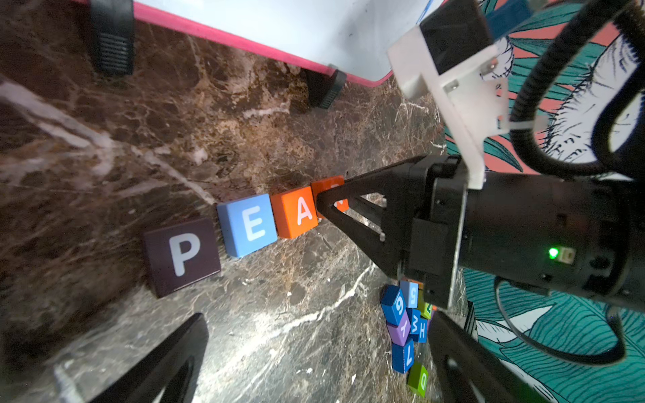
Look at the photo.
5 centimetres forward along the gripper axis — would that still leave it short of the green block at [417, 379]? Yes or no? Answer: yes
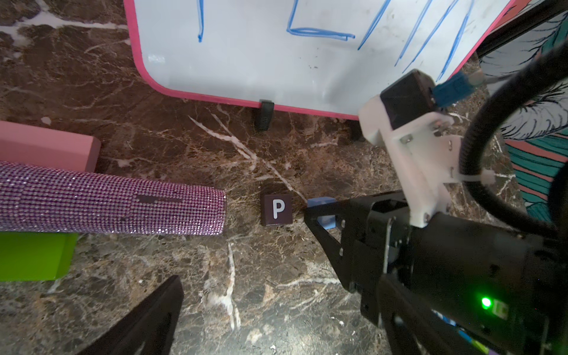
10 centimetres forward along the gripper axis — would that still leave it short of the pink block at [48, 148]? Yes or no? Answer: no
